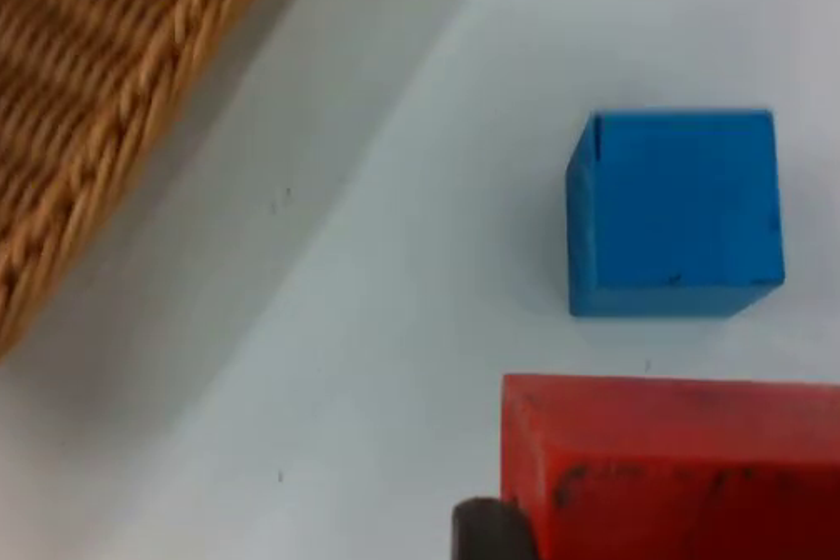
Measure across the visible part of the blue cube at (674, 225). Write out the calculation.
Actual span ≈ 6.3 cm
Edge pixels: (673, 110), (675, 316)
Span in the image = √((675 - 673)² + (316 - 110)²) = 206 px
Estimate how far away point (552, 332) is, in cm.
32.3
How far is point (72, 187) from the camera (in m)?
0.272
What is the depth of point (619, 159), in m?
0.282
